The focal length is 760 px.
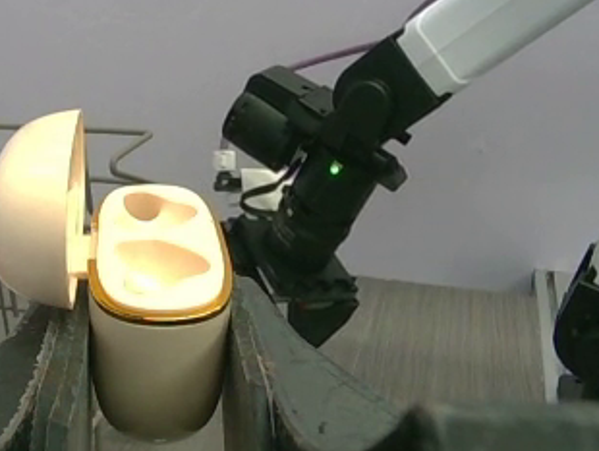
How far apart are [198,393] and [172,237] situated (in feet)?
0.09

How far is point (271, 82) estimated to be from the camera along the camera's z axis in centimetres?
56.5

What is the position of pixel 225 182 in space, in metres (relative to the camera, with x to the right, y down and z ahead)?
(-0.066, -0.038, 0.666)

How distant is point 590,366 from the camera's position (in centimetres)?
51.7

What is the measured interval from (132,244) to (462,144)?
2.441 feet

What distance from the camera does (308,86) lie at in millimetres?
577

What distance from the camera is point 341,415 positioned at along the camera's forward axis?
8.2cm

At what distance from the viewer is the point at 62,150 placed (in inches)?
4.46

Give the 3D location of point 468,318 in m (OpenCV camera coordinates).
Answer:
(0.160, 0.089, 0.770)

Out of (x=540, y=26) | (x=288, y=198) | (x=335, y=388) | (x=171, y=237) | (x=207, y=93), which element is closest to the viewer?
(x=335, y=388)

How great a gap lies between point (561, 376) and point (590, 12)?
34.3 cm

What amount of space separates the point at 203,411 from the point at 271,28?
747mm

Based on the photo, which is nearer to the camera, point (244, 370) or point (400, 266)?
point (244, 370)

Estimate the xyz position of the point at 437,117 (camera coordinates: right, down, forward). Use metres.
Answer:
(0.142, -0.115, 0.828)

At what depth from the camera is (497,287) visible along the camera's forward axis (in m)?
0.89

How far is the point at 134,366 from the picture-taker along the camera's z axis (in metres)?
0.11

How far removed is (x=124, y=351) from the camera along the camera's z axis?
11.1 cm

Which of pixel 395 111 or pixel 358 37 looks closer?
pixel 395 111

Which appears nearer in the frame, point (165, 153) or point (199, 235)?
point (199, 235)

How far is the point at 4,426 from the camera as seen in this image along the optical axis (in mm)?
72

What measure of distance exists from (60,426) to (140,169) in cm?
86.5

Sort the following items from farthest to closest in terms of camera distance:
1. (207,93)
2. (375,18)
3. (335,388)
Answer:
(207,93) > (375,18) > (335,388)

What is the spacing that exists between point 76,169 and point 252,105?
0.46m
